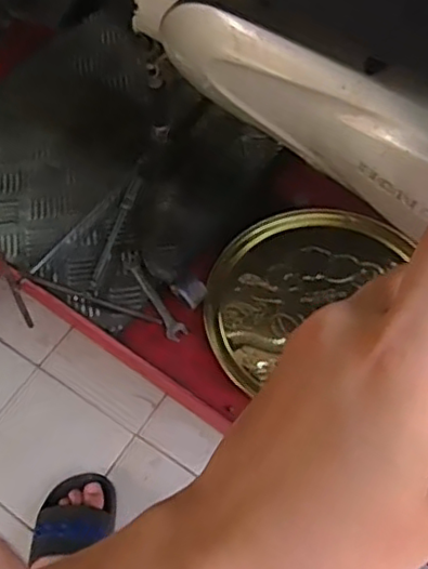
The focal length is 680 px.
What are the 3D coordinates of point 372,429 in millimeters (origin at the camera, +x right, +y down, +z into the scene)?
(44, 41, 193)

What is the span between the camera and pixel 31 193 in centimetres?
84.6

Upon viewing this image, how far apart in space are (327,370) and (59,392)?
35.55 inches

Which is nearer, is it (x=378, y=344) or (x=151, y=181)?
(x=378, y=344)

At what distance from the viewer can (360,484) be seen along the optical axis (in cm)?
19.1

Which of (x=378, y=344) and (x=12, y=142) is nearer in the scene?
(x=378, y=344)

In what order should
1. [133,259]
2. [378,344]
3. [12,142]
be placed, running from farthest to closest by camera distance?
[12,142] > [133,259] > [378,344]

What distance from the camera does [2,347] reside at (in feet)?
3.565

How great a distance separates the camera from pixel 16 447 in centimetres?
100.9

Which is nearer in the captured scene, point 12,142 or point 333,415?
point 333,415

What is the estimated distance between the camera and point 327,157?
55.7 cm

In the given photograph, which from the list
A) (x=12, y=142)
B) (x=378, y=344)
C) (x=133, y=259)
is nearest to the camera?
(x=378, y=344)

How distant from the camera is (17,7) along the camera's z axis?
2.124 ft

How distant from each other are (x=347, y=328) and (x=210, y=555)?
79 millimetres

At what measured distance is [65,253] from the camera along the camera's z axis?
793 millimetres

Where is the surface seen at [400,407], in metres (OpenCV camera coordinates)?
(0.051, 0.034, 0.192)

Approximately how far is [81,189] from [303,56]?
16.25 inches

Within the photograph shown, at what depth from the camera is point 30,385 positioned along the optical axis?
1055mm

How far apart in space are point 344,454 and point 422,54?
34.5cm

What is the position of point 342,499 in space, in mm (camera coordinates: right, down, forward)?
(36, 60, 192)

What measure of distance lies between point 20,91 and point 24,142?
0.422 feet

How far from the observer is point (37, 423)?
1025mm

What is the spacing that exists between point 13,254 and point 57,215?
0.074 m
